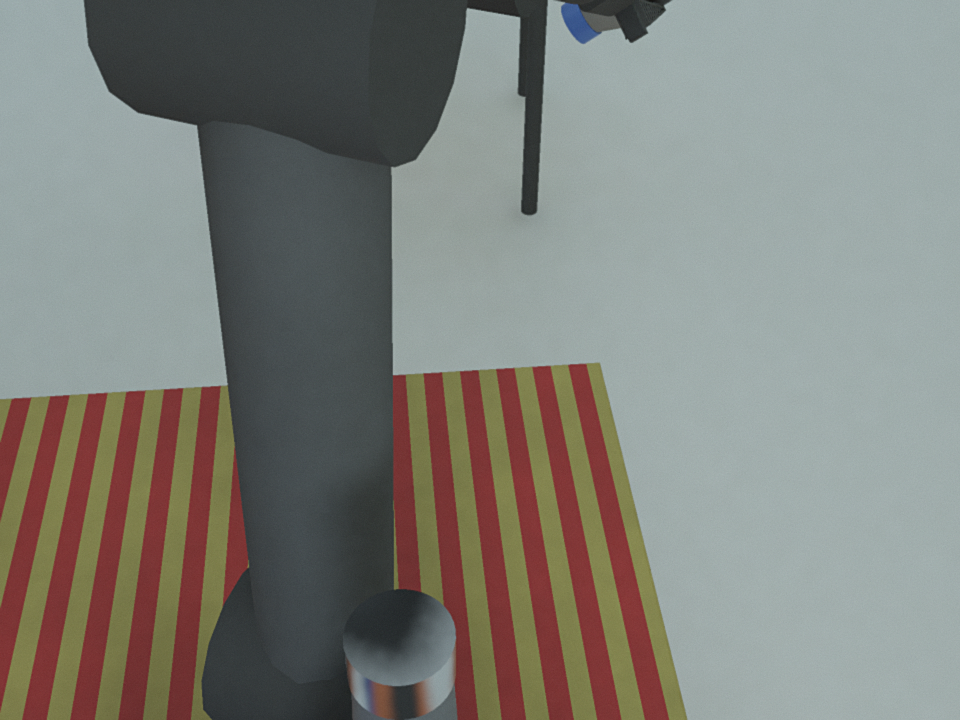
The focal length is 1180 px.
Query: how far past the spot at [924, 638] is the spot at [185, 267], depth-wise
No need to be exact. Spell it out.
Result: Forty-nine centimetres
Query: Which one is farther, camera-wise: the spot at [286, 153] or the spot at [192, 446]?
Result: The spot at [192, 446]
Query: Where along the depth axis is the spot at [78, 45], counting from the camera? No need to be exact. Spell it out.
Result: Two hundred forty centimetres
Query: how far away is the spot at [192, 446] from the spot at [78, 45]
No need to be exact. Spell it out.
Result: One hundred eighty-eight centimetres
